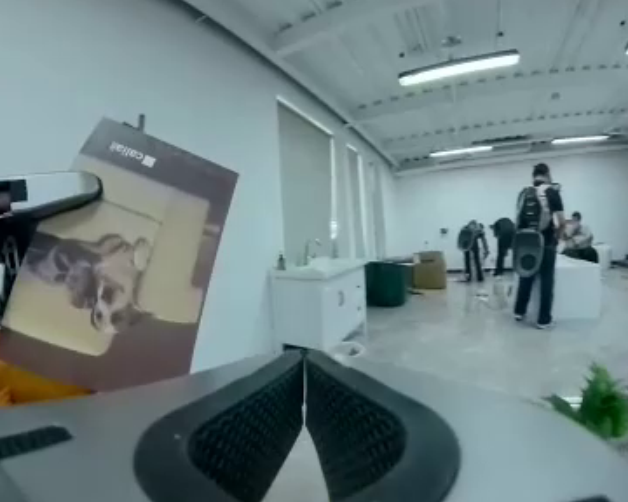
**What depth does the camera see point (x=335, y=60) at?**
7.7 ft

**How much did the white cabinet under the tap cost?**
The photo doesn't show what the cabinet cost, so I can't tell.

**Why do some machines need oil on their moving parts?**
Oil reduces friction, so the parts move smoothly and wear out more slowly.

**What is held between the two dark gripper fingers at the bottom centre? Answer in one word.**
Nothing

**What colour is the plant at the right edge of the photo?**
Bright green

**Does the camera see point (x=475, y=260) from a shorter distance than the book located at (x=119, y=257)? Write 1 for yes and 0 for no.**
0

